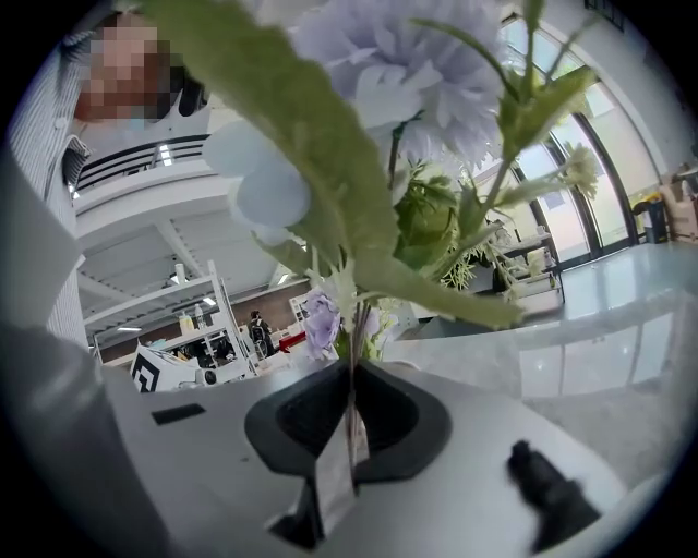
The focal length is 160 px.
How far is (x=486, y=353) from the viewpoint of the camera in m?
0.355

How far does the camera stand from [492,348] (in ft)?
1.190

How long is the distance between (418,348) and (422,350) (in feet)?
0.096

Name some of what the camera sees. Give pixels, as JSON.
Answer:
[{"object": "pale tag", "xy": [333, 480]}]

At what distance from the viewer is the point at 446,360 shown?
0.424m

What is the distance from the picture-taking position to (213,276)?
1212 millimetres

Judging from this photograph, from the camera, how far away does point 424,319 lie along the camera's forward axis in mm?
3036

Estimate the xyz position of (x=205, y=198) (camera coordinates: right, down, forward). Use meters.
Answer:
(-1.488, -0.819, 1.258)

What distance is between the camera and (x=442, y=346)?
1.678 ft

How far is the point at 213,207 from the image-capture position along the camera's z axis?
1420mm

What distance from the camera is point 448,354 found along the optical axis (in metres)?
0.446

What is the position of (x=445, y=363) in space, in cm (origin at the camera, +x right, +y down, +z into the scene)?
(27.6, 24.8, 41.1)
